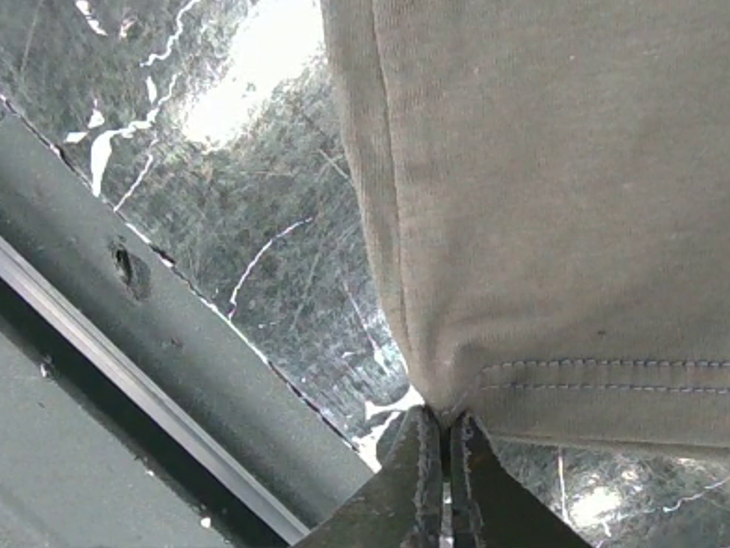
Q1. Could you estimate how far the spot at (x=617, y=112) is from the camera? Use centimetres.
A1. Roughly 11.7 cm.

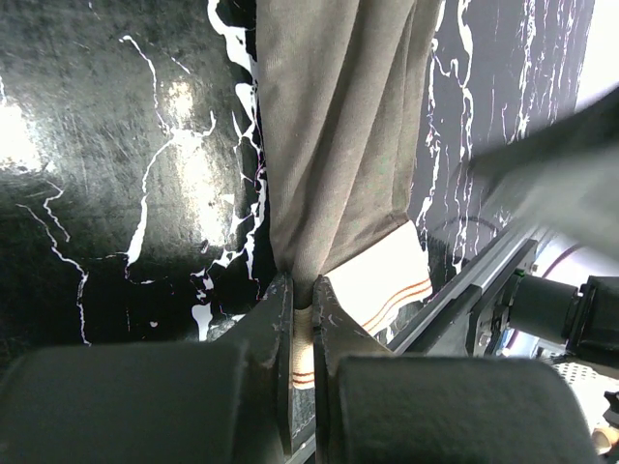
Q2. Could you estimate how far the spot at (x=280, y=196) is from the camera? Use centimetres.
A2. Roughly 13.2 cm.

